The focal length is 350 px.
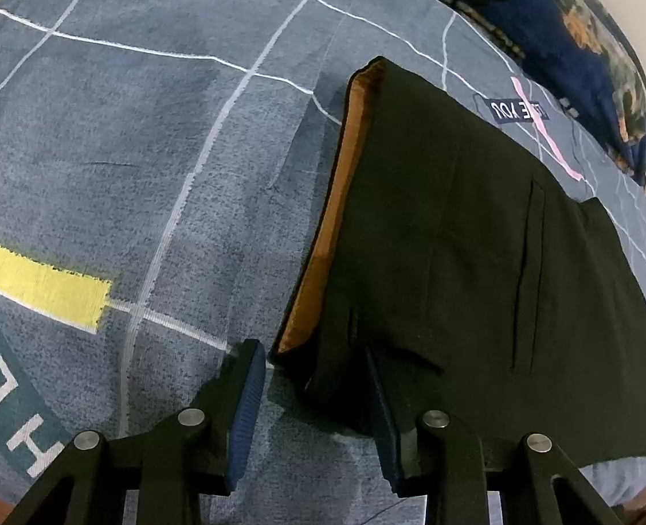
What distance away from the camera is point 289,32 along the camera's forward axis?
0.596 feet

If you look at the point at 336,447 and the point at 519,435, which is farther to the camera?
the point at 519,435

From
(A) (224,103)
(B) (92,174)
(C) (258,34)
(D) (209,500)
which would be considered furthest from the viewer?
(C) (258,34)

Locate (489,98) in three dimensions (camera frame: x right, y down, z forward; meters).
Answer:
(0.151, -0.146, 0.268)

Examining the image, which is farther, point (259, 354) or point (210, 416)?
point (259, 354)

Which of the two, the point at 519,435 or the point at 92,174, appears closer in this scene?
the point at 92,174

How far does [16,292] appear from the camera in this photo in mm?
89

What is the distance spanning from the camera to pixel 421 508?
11.7 cm

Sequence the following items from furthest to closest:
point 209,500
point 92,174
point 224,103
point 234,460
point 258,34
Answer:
point 258,34 → point 224,103 → point 92,174 → point 209,500 → point 234,460

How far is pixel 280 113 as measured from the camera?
15.1 centimetres

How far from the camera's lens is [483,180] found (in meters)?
0.165

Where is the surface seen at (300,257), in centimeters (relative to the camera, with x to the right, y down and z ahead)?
(-0.9, -0.2, 14.0)

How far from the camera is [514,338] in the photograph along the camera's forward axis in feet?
0.526

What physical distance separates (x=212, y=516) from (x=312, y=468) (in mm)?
40

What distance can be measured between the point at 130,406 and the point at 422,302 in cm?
11.4

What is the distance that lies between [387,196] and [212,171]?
0.071 meters

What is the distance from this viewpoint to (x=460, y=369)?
5.57 inches

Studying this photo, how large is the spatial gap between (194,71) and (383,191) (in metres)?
0.108

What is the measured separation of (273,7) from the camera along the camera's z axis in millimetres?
186

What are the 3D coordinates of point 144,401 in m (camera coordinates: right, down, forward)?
(-0.056, 0.045, 0.096)

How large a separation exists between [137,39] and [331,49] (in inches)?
4.60

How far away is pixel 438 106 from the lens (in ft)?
0.521

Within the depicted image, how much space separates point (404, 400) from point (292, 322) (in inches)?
2.13
